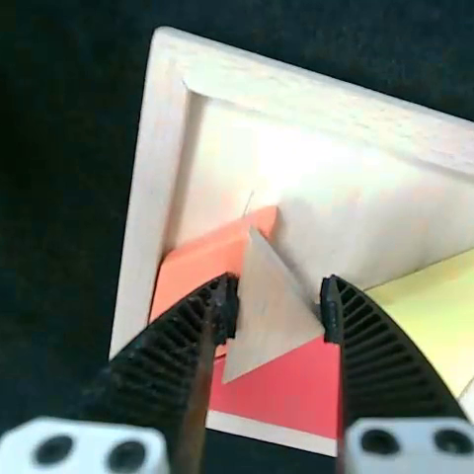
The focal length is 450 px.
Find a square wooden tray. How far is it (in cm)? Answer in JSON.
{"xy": [386, 187], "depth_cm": 11.6}
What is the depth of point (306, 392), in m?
0.145
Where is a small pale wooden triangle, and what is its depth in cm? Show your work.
Pixel: (276, 323)
Edge pixels: (240, 305), (318, 320)
Apparent size = √((318 - 240)² + (320 - 305)²) = 79 px
Actual size ≈ 2.1 cm
Depth = focal length · actual size / apparent size = 450 · 2.1 / 79 = 12.0 cm
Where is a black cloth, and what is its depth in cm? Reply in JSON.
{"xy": [57, 69], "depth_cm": 11.2}
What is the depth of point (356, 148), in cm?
11.1
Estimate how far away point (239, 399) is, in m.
0.148
